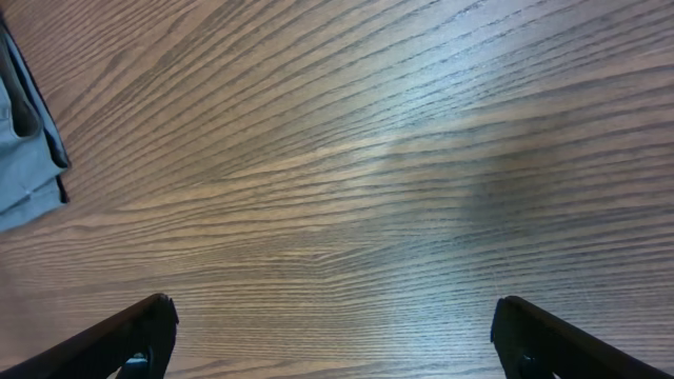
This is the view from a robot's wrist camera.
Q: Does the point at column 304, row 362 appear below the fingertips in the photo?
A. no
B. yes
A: B
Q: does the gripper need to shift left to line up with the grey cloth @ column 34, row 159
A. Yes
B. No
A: A
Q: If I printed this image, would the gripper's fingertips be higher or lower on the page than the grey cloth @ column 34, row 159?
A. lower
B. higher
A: A
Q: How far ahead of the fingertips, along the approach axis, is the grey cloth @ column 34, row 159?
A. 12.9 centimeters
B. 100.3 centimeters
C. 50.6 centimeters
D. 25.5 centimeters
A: D
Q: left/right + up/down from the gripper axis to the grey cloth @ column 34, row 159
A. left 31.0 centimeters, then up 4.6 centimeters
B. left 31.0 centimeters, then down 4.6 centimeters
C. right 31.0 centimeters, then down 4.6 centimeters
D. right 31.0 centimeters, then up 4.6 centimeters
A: B
